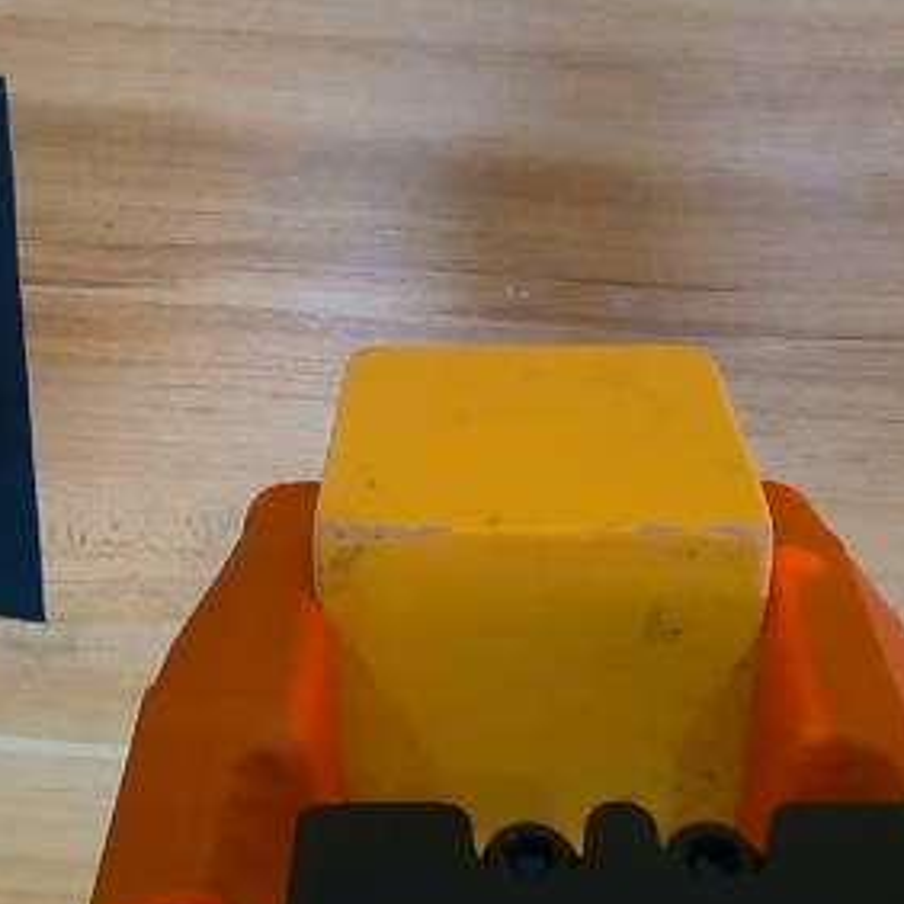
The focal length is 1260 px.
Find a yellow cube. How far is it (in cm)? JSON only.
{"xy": [546, 514], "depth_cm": 11.3}
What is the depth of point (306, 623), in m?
0.113
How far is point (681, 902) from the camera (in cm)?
7.3
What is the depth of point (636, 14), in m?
0.195
